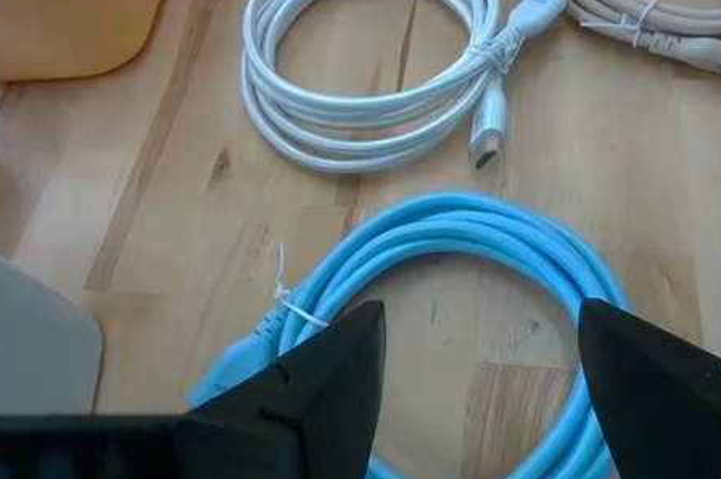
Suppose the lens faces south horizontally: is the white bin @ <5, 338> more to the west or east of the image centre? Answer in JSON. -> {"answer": "east"}
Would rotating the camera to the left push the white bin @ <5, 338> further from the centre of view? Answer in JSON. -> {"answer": "no"}
